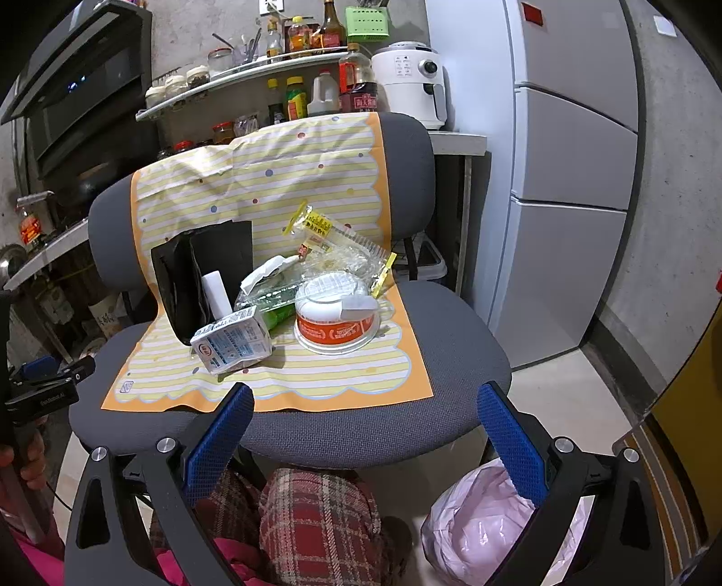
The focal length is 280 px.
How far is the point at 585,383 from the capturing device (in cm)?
75.4

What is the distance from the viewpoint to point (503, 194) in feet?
1.938

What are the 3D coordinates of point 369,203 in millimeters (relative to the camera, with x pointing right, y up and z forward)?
(17, 176, 531)

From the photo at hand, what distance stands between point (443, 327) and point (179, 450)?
1.370 ft

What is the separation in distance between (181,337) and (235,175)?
322 millimetres

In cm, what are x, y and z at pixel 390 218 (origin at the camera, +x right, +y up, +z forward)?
(5.9, 15.1, 54.5)

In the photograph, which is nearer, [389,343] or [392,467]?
[389,343]

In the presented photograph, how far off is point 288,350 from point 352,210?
29.3 centimetres

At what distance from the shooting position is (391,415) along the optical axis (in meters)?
0.314

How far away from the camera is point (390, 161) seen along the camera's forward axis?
1.661ft

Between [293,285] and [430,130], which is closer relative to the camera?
[293,285]

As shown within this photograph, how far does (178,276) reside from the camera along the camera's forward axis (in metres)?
0.357

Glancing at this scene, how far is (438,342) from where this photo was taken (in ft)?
1.338

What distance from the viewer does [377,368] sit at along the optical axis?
382mm

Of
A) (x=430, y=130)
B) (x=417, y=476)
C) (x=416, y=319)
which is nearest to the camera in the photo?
(x=416, y=319)

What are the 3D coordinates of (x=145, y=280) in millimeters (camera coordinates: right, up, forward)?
(-530, 39, 537)

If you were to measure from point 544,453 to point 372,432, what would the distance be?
270 millimetres

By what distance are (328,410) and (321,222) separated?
0.344 metres

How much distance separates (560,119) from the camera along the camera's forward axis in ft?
1.325

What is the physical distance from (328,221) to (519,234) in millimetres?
428

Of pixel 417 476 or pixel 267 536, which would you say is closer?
pixel 267 536

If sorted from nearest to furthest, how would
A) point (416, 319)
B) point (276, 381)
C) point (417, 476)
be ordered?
point (276, 381)
point (416, 319)
point (417, 476)

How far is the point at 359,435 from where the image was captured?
11.73 inches
